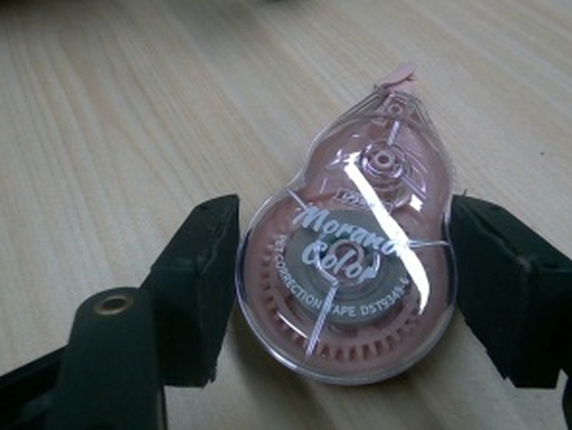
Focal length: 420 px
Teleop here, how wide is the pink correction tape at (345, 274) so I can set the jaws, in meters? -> 0.043
